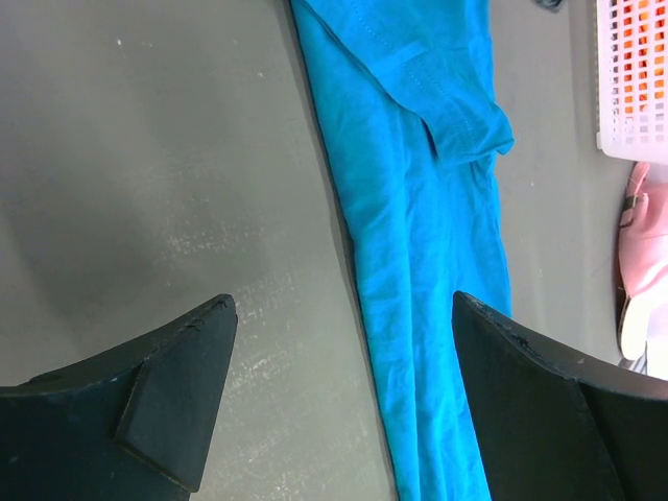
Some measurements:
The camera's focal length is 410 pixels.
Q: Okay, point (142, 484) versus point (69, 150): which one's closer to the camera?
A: point (142, 484)
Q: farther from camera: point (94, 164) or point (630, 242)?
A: point (630, 242)
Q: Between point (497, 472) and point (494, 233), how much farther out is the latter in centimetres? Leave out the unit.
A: 18.1
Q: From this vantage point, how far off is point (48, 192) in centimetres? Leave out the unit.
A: 12.7
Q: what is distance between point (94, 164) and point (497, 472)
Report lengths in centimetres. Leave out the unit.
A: 15.3
